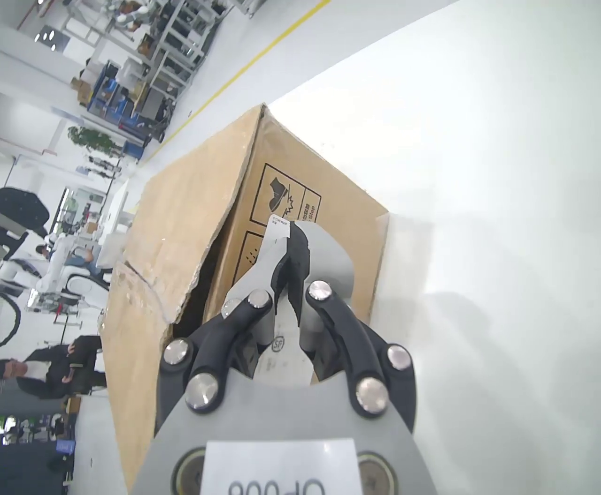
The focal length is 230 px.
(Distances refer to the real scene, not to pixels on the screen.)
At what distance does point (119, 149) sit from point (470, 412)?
22.088 ft

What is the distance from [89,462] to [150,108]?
6043 millimetres

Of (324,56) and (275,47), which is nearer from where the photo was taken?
(324,56)

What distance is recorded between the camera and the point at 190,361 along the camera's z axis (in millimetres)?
65

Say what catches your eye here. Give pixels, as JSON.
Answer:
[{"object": "box", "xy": [155, 244]}]

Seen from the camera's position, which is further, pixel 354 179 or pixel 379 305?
pixel 354 179

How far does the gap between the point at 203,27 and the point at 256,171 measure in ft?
18.492

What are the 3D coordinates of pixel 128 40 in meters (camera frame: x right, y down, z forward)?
(-3.143, -3.773, 3.905)

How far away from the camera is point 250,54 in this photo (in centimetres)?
240.4

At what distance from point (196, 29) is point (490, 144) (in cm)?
558.1

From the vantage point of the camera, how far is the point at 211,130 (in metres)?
2.579

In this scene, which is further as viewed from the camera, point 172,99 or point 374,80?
point 172,99

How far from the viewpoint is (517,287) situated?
0.144 m

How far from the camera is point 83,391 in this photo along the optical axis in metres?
1.767

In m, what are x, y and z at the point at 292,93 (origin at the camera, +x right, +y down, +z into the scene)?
(-0.004, -0.275, 0.421)

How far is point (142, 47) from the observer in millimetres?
3834

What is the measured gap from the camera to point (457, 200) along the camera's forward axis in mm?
185

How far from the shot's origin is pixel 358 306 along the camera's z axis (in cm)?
19.4
